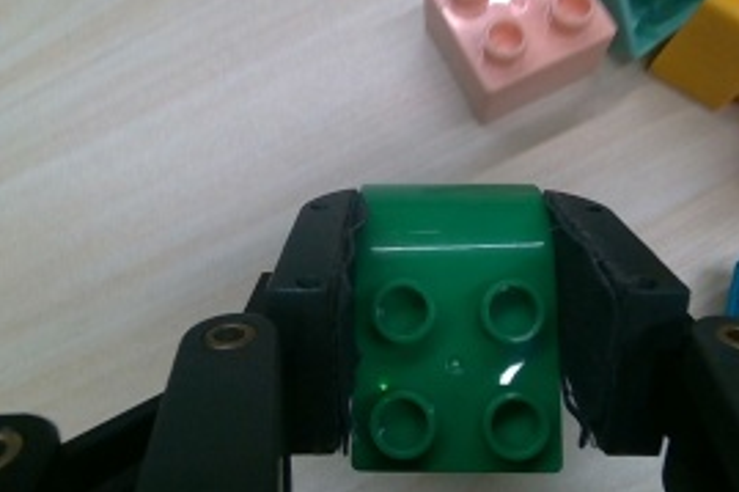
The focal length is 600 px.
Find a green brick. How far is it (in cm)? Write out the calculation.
Location: (454, 394)
Edge pixels: (457, 188), (457, 471)
Size in pixels = 471 - 188 = 283 px
Real size ≈ 4.6 cm
Depth = focal length × real size / size in pixels = 600 × 4.6 / 283 = 9.8 cm
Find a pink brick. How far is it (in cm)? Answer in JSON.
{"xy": [520, 26], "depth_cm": 12.4}
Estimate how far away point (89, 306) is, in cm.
14.2
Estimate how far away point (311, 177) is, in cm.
14.5
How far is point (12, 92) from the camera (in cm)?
15.7
